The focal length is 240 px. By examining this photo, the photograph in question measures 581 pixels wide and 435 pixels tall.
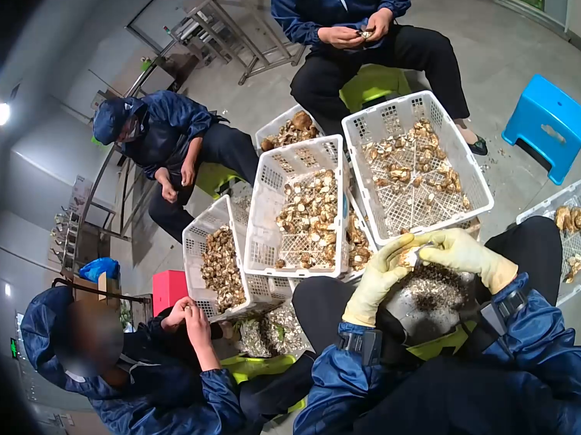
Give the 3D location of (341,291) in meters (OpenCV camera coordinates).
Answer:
(0.116, 0.176, 0.532)

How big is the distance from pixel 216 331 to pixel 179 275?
349 mm

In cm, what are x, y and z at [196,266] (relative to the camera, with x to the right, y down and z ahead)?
(-46.7, 23.4, 107.6)

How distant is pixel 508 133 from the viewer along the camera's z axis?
66.7 centimetres

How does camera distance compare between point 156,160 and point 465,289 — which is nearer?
point 465,289

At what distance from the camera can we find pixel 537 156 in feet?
1.91

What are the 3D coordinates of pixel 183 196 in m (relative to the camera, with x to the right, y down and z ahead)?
(-0.640, -0.119, 1.291)

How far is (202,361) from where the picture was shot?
0.54 metres

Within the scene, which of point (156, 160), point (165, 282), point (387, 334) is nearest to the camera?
point (387, 334)

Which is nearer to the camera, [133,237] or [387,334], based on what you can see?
[387,334]

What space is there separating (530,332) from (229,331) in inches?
47.93

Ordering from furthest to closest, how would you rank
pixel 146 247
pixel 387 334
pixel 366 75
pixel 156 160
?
pixel 146 247 → pixel 156 160 → pixel 366 75 → pixel 387 334

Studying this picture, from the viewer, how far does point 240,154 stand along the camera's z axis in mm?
999

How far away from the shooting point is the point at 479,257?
290 mm

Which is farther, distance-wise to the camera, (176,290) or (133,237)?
(133,237)

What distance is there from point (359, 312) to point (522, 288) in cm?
30.3

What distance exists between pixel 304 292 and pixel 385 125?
2.212 feet

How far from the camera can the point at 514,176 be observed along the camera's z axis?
2.108 ft

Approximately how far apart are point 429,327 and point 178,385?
86.0 centimetres

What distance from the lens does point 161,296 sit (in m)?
1.21

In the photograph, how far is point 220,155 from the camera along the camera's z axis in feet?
3.18

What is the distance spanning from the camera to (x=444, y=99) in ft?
2.18

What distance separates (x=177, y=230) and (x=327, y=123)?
3.205ft
